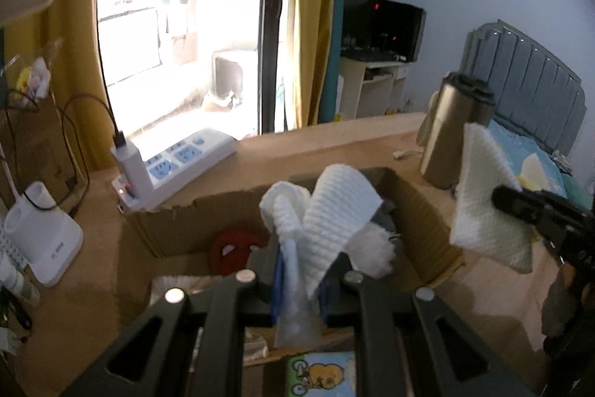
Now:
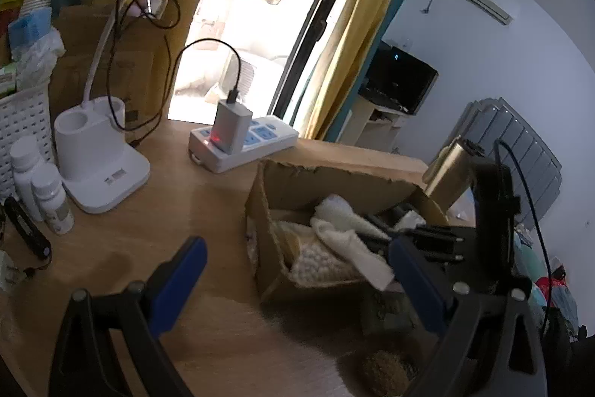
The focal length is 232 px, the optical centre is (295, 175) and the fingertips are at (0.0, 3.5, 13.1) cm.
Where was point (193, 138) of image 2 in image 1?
[113, 188]
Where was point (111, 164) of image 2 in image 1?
[54, 240]
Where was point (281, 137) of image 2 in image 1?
[208, 150]
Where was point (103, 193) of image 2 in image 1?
[52, 268]
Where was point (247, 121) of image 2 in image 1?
[137, 159]
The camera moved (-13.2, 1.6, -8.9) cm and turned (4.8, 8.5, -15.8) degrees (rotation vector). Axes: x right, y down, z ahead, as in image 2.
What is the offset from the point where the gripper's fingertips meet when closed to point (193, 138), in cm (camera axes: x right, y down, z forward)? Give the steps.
Same point in image 1: (113, 188)
Lens distortion: too large to triangulate
Depth ≈ 28.6 cm
Right of the camera ≈ -13.6 cm
Down from the camera ≈ -4.9 cm
From the fingertips = (right, down, depth) − fingertips = (-13.6, -4.9, 28.6) − (0.0, 3.5, 13.1) = (-13.6, -8.4, 15.5) cm
Between the fingers? no
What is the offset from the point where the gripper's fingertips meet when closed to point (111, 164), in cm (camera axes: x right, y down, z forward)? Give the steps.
Same point in image 1: (54, 240)
Lens distortion: too large to triangulate
Depth ≈ 19.7 cm
Right of the camera ≈ -20.4 cm
Down from the camera ≈ -1.2 cm
From the fingertips = (right, down, depth) − fingertips = (-20.4, -1.2, 19.7) − (0.0, 3.5, 13.1) = (-20.4, -4.7, 6.6) cm
Between the fingers? no
